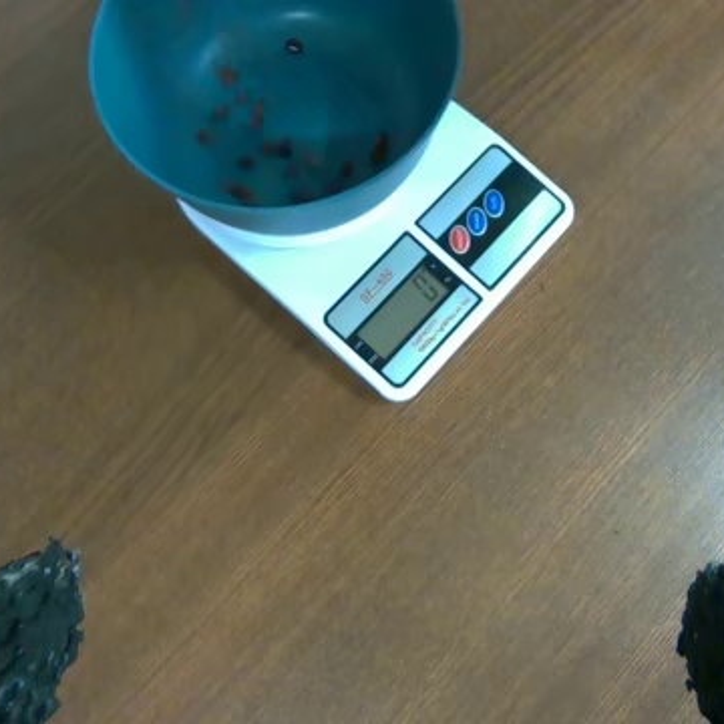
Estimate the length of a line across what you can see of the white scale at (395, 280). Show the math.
Real size: about 15.3 cm
Edges: (290, 310), (468, 113)
Size in the image = sqrt((468 - 290)^2 + (310 - 113)^2) = 266 px
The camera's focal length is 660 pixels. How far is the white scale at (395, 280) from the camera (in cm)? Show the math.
Distance = focal length * real size / size in the image = 660 * 15.3 / 266 = 38.0 cm
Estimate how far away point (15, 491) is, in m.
0.346
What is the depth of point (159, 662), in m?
0.323
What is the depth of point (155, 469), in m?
0.347
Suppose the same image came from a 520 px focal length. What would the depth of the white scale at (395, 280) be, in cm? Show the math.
Distance = focal length * real size / size in the image = 520 * 15.3 / 266 = 29.9 cm
